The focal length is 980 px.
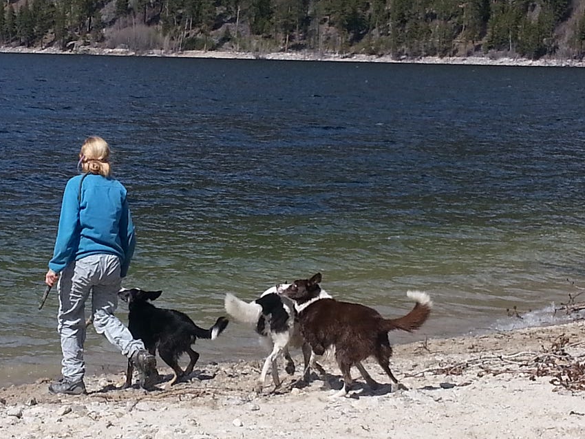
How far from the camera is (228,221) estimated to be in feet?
70.9

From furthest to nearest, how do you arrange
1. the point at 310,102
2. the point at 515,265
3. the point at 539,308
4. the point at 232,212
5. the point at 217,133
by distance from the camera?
the point at 310,102
the point at 217,133
the point at 232,212
the point at 515,265
the point at 539,308

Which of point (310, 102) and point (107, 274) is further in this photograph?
point (310, 102)

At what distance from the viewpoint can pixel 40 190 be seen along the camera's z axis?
83.4 ft

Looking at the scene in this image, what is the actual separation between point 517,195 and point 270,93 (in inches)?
1946

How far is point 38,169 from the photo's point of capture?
29.8m

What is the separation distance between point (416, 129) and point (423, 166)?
49.9ft

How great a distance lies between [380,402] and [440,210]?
15.7 metres

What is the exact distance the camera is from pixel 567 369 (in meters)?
9.07

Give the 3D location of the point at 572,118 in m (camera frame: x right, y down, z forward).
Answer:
(15.83, -5.75, 56.70)

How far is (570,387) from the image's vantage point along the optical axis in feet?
28.0

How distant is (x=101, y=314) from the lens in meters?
9.51

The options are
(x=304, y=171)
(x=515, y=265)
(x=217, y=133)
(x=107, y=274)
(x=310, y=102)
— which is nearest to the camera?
(x=107, y=274)

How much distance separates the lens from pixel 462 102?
230 ft

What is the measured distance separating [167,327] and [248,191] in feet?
53.6

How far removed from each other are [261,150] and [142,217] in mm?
15803

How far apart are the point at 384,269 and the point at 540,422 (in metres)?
9.21

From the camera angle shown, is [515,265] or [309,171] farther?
[309,171]

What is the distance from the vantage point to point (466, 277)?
16.4 metres

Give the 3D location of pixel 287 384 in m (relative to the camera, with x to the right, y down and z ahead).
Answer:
(-0.05, 1.64, 9.83)

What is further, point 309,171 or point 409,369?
point 309,171

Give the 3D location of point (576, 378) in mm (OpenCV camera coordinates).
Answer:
(2480, 1395, 8804)

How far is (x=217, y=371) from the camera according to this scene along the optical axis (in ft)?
36.1
